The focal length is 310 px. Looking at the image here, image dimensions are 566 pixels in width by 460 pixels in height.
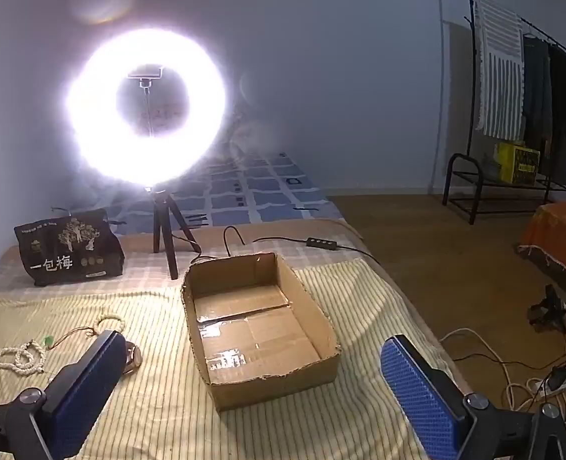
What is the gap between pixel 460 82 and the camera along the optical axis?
1822mm

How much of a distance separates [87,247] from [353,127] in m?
1.73

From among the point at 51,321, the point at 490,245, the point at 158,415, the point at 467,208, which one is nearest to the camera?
the point at 158,415

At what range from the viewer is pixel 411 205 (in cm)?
193.1

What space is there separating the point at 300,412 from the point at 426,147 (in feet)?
7.00

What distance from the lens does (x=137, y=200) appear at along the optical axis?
1050 mm

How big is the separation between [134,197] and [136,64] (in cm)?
72.6

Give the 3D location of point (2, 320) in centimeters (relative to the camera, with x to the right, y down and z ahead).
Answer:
(-54.9, 17.7, 39.7)

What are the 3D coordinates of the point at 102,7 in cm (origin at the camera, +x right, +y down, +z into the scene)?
(-97.6, -129.9, 118.2)

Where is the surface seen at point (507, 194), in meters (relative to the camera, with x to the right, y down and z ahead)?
(1.863, -0.312, 2.032)

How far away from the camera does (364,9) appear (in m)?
1.53

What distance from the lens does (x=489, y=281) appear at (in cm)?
112.6

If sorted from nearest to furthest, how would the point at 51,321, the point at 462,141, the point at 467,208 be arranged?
the point at 51,321 → the point at 467,208 → the point at 462,141

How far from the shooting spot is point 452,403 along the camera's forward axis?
0.216ft

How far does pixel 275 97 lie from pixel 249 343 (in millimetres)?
1591

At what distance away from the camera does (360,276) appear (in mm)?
579

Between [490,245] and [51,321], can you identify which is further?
[490,245]

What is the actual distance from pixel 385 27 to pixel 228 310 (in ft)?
6.50

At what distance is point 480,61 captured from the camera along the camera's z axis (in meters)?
1.39

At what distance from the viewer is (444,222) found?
1679mm

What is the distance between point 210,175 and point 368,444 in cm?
122.9

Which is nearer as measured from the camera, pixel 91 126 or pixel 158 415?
pixel 158 415
